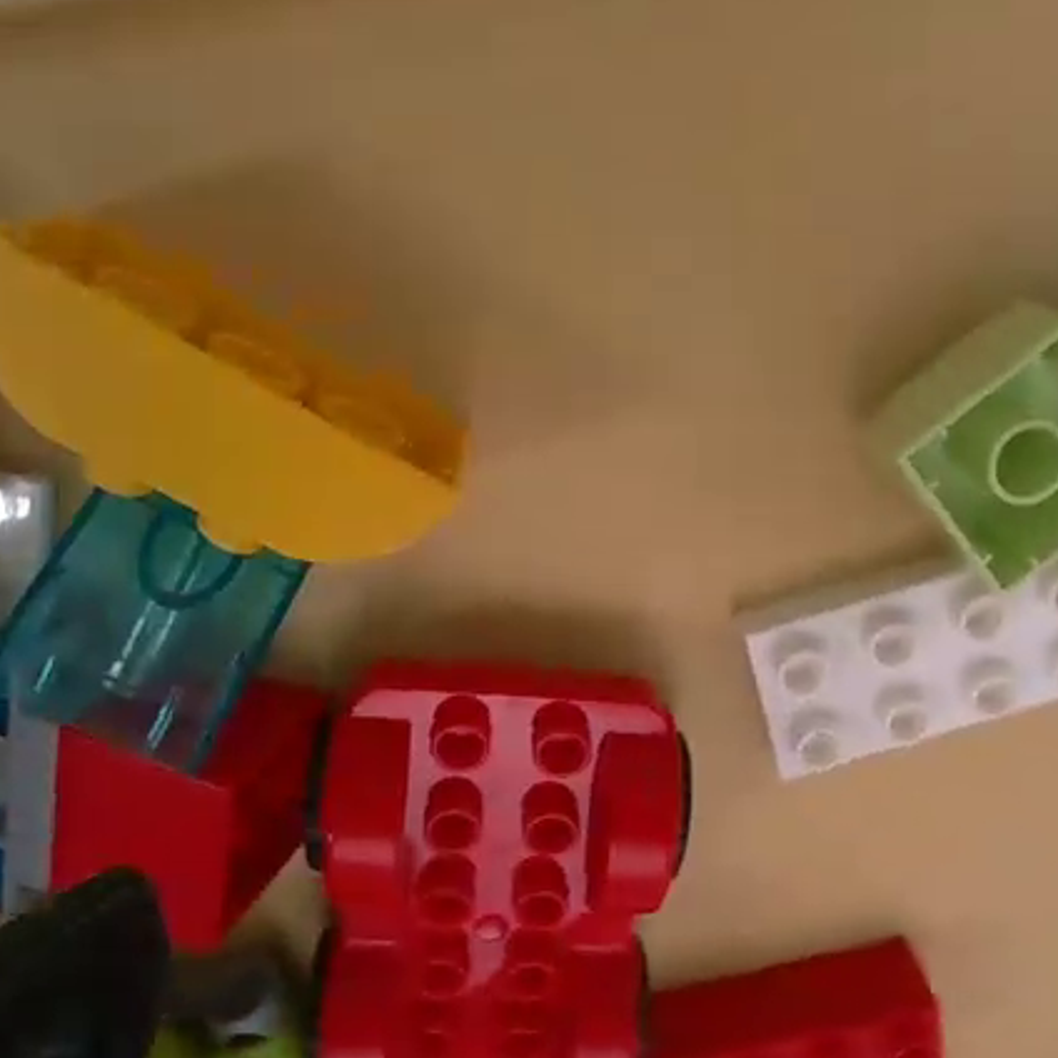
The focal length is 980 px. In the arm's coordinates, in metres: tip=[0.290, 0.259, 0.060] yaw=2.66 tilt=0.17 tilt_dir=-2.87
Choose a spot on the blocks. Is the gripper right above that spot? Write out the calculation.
Blocks: pixel (625, 1006)
Going straight down, the gripper lands at: (577, 596)
Offset right in the image ≈ 0.004 m
Offset up in the image ≈ -0.073 m
Image right, in the arm's axes = (cos(yaw), sin(yaw)) = (cos(2.66), sin(2.66)) = (-0.886, 0.463)
Image up, in the arm's axes = (-sin(yaw), cos(yaw)) = (-0.463, -0.886)
Move = offset right × image right + offset up × image up = 0.004 × (-0.886, 0.463) + (-0.073) × (-0.463, -0.886) = (0.030, 0.067) m
New position = tip + move = (0.290, 0.259) + (0.030, 0.067) = (0.320, 0.326) m
Distance to move = √(0.030² + 0.067²) = 0.073 m
Lined up (within 0.02 m)? 0.073 ≥ 0.02, so no
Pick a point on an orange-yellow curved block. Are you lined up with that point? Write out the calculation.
Orange-yellow curved block: pixel (215, 393)
Going straight down, the gripper lands at: (577, 596)
Offset right in the image ≈ -0.048 m
Offset up in the image ≈ 0.044 m
Image right, in the arm's axes = (cos(yaw), sin(yaw)) = (cos(2.66), sin(2.66)) = (-0.886, 0.463)
Image up, in the arm's axes = (-sin(yaw), cos(yaw)) = (-0.463, -0.886)
Move = offset right × image right + offset up × image up = -0.048 × (-0.886, 0.463) + 0.044 × (-0.463, -0.886) = (0.022, -0.061) m
New position = tip + move = (0.290, 0.259) + (0.022, -0.061) = (0.312, 0.198) m
Distance to move = √(0.022² + (-0.061)²) = 0.065 m
Lined up (within 0.02 m)? 0.065 ≥ 0.02, so no
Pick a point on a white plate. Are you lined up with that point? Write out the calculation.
White plate: pixel (1011, 642)
Going straight down, the gripper lands at: (577, 596)
Offset right in the image ≈ 0.077 m
Offset up in the image ≈ -0.009 m
Image right, in the arm's axes = (cos(yaw), sin(yaw)) = (cos(2.66), sin(2.66)) = (-0.886, 0.463)
Image up, in the arm's axes = (-sin(yaw), cos(yaw)) = (-0.463, -0.886)
Move = offset right × image right + offset up × image up = 0.077 × (-0.886, 0.463) + (-0.009) × (-0.463, -0.886) = (-0.064, 0.044) m
New position = tip + move = (0.290, 0.259) + (-0.064, 0.044) = (0.226, 0.303) m
Distance to move = √((-0.064)² + 0.044²) = 0.078 m
Lined up (within 0.02 m)? 0.078 ≥ 0.02, so no
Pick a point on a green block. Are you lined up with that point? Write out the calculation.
Green block: pixel (1029, 442)
Going straight down, the gripper lands at: (577, 596)
Offset right in the image ≈ 0.069 m
Offset up in the image ≈ 0.030 m
Image right, in the arm's axes = (cos(yaw), sin(yaw)) = (cos(2.66), sin(2.66)) = (-0.886, 0.463)
Image up, in the arm's axes = (-sin(yaw), cos(yaw)) = (-0.463, -0.886)
Move = offset right × image right + offset up × image up = 0.069 × (-0.886, 0.463) + 0.030 × (-0.463, -0.886) = (-0.075, 0.005) m
New position = tip + move = (0.290, 0.259) + (-0.075, 0.005) = (0.215, 0.264) m
Distance to move = √((-0.075)² + 0.005²) = 0.075 m
Lined up (within 0.02 m)? 0.075 ≥ 0.02, so no
